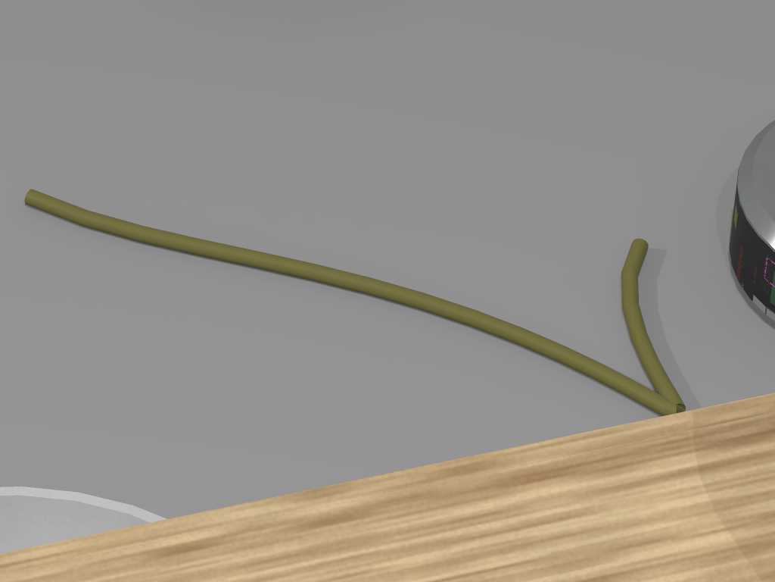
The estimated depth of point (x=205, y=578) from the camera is 46.9cm.
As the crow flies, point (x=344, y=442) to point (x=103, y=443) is 6.8cm.
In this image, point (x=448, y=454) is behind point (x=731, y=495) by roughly 40.8cm.
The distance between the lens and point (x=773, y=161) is 92.9cm.
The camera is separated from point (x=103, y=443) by 89.2cm.
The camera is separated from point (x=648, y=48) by 102.1cm.
